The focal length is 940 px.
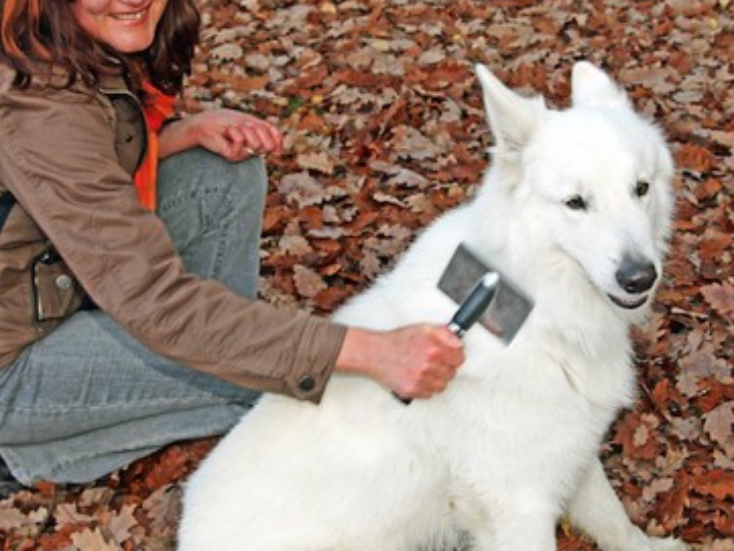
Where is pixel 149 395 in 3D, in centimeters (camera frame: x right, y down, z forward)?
(-84, 46, 366)

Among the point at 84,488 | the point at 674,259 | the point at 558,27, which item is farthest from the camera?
the point at 558,27

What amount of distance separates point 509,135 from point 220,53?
4.42 metres

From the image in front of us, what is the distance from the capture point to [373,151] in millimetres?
5740

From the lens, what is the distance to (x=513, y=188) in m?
3.01

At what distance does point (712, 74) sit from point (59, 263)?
15.8 feet

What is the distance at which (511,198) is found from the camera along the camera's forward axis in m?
3.01

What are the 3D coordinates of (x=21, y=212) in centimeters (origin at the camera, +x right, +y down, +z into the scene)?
(-113, -21, 312)

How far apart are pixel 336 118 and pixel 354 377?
10.7ft

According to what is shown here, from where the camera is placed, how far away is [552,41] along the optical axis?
6964 millimetres

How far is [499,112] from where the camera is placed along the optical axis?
290 cm

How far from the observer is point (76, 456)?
382cm

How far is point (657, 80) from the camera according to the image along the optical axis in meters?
6.39

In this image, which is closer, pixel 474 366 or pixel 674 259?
pixel 474 366

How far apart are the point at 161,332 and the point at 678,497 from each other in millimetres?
2191

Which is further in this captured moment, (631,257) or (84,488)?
(84,488)

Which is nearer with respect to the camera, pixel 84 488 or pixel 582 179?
pixel 582 179

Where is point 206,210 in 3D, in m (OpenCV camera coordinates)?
(-0.67, -0.27, 3.99)

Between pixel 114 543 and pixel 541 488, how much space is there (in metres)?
1.70

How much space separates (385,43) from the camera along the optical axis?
6.87m

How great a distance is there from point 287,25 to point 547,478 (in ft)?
16.8

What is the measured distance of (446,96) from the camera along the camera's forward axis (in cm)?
621

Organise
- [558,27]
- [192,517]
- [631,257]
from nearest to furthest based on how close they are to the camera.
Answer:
[631,257], [192,517], [558,27]
